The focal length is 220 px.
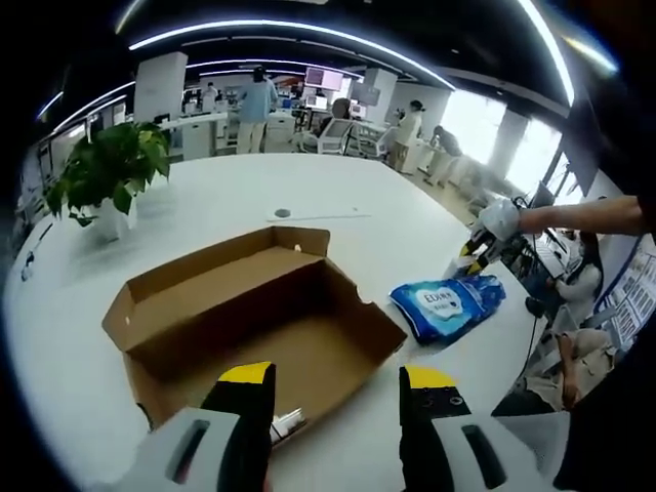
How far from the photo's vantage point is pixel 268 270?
280mm

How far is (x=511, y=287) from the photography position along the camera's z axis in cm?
52.4

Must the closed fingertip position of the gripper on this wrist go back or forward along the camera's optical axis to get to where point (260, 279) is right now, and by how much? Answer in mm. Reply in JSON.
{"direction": "forward", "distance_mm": 129}

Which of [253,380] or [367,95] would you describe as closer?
[253,380]

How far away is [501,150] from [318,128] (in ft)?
11.49

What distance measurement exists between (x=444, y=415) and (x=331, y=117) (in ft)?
8.27

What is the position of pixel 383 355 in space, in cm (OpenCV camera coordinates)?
(6.2, 11.8, 26.4)

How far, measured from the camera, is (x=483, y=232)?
39.1cm

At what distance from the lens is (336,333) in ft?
1.01

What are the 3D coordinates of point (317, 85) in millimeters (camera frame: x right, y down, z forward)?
(-268, -2455, 2165)

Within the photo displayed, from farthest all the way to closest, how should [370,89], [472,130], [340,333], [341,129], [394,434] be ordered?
1. [472,130]
2. [370,89]
3. [341,129]
4. [340,333]
5. [394,434]

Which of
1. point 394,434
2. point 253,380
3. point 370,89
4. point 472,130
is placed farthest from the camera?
point 472,130

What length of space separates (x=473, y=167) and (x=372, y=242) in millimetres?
4351

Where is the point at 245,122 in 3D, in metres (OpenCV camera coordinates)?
(-1.060, -1.665, 1.932)

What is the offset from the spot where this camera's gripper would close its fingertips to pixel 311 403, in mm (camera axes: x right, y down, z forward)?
(-29, 118, 101)

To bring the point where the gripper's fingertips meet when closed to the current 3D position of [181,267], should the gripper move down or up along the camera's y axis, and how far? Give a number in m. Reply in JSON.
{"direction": "up", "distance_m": 0.049}

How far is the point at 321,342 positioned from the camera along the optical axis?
293mm

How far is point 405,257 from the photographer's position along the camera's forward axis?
0.49m

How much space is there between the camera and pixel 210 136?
2.11m

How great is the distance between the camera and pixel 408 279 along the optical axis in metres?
0.44

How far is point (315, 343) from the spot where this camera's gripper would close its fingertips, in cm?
17.8

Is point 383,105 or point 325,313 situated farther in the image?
point 383,105

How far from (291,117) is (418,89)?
365.2 centimetres

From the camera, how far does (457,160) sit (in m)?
3.50

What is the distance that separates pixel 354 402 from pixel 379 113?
18.844ft

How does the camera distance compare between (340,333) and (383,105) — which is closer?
(340,333)

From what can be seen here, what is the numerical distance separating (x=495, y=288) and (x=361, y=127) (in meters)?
3.47
